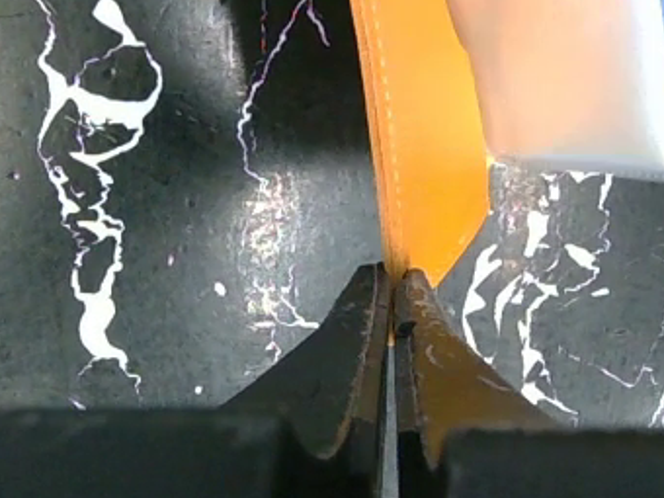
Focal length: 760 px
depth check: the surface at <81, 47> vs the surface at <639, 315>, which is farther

The surface at <639, 315>

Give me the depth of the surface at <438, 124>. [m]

0.146 meters

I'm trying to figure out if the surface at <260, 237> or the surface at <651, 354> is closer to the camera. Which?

The surface at <260, 237>

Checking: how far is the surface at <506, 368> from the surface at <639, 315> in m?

0.176 meters

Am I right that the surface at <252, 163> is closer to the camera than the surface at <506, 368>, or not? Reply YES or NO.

NO

